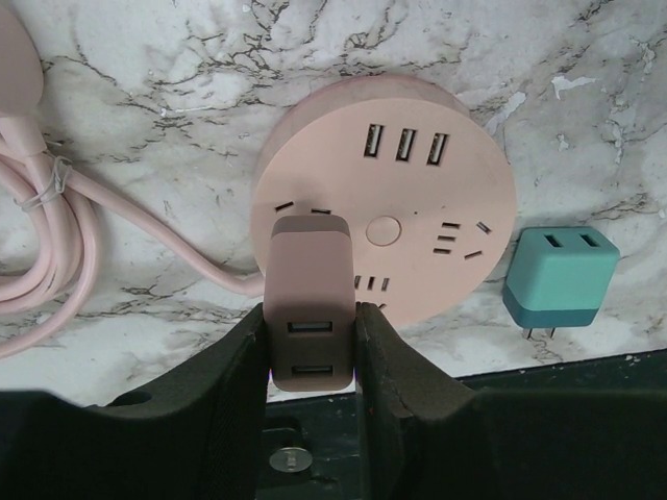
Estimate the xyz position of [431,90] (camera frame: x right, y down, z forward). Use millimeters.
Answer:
(37, -60, 170)

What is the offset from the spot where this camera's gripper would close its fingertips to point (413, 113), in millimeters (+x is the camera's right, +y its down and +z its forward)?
(34, -68, 7)

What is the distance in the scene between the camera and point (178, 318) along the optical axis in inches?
9.46

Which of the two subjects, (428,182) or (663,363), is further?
(663,363)

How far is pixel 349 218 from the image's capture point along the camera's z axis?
178 millimetres

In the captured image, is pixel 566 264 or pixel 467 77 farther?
pixel 566 264

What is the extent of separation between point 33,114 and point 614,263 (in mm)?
255

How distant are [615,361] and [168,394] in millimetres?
299

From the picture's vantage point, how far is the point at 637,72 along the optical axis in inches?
7.17

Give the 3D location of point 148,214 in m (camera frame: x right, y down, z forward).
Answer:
(-0.082, -0.016, 0.201)

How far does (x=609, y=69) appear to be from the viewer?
181 millimetres

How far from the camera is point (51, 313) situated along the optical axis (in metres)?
0.23

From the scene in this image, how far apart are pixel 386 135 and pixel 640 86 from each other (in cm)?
11.5

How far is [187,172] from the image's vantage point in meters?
0.19

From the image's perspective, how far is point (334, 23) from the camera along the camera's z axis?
165 millimetres

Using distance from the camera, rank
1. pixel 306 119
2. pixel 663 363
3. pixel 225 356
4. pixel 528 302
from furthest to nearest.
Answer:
pixel 663 363, pixel 528 302, pixel 306 119, pixel 225 356

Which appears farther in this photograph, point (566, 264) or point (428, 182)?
point (566, 264)

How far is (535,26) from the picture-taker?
17.0 centimetres

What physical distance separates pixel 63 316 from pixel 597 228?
10.18 inches

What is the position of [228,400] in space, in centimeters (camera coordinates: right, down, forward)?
(-1.8, 2.6, 7.8)

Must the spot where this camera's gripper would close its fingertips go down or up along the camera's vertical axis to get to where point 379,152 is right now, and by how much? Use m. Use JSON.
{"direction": "up", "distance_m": 0.056}

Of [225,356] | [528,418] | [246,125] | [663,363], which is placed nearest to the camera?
[528,418]

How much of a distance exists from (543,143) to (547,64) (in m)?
0.03

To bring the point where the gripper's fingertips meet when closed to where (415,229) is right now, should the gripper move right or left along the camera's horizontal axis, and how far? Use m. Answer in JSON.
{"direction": "right", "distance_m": 0.039}

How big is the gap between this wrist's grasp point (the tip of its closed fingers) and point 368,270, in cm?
5.1

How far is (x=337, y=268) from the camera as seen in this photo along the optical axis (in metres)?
0.13
